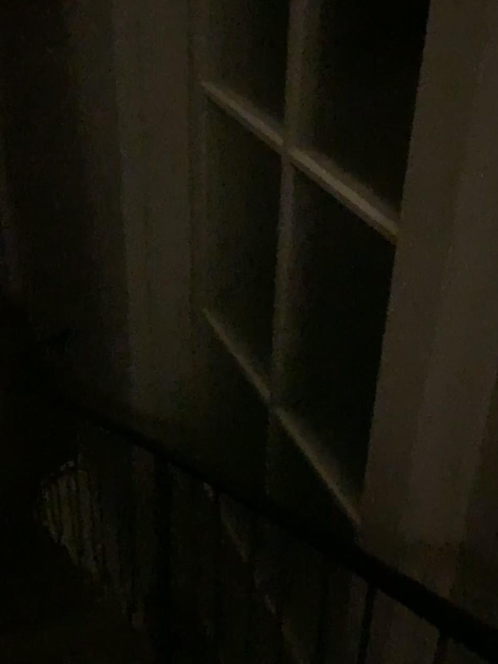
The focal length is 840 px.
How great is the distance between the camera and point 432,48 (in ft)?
4.26

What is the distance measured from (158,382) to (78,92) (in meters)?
1.24

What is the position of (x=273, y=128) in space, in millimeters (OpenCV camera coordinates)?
(69, -582, 2398)

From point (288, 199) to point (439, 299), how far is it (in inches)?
35.5

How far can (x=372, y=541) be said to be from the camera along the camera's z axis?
187 cm

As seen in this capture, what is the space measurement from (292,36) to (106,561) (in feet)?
6.95

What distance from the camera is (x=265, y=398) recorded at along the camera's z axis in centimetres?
275

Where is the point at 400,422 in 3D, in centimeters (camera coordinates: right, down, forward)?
(28, 17, 159)

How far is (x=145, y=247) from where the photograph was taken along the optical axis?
3.12 m

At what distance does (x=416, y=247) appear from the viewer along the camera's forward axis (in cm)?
146

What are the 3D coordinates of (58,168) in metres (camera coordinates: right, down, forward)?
(-0.96, -0.82, 4.19)

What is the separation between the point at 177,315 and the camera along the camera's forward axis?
10.8 feet

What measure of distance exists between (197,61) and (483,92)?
1684 millimetres

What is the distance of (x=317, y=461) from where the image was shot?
7.90 ft

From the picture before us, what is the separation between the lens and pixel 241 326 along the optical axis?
3182 millimetres

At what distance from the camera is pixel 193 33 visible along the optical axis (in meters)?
2.70
